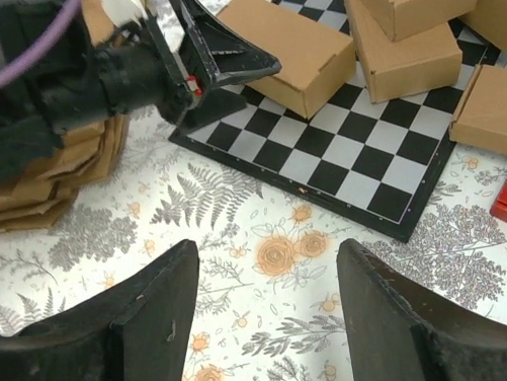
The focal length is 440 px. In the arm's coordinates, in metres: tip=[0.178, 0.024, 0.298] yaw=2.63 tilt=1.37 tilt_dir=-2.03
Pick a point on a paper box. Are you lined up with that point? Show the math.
Paper box: at (311, 48)
Spot straight below the gripper: (344, 361)
Offset right in the picture ≈ -0.005 m
Offset up in the picture ≈ 0.326 m
Picture right, in the arm's axes = (cos(yaw), sin(yaw)) = (cos(2.63), sin(2.63)) = (-0.872, 0.490)
Picture up, in the arm's axes = (-sin(yaw), cos(yaw)) = (-0.490, -0.872)
Move = offset right · picture right + offset up · picture up = -0.005 · (-0.872, 0.490) + 0.326 · (-0.490, -0.872) = (-0.155, -0.287) m
Goal = tip + move = (0.178, 0.024) + (-0.155, -0.287) = (0.023, -0.263) m
Length of the move = √((-0.155)² + (-0.287)²) = 0.326 m
Lined up (within 0.02 m)? 0.326 ≥ 0.02, so no
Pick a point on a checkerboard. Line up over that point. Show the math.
Checkerboard: at (358, 159)
Spot straight below the gripper: (344, 361)
Offset right in the picture ≈ 0.034 m
Offset up in the picture ≈ 0.204 m
Picture right, in the arm's axes = (cos(yaw), sin(yaw)) = (cos(2.63), sin(2.63)) = (-0.872, 0.490)
Picture up, in the arm's axes = (-sin(yaw), cos(yaw)) = (-0.490, -0.872)
Move = offset right · picture right + offset up · picture up = 0.034 · (-0.872, 0.490) + 0.204 · (-0.490, -0.872) = (-0.130, -0.161) m
Goal = tip + move = (0.178, 0.024) + (-0.130, -0.161) = (0.048, -0.137) m
Length of the move = √((-0.130)² + (-0.161)²) = 0.207 m
Lined up before moving (within 0.02 m)? 0.207 ≥ 0.02, so no
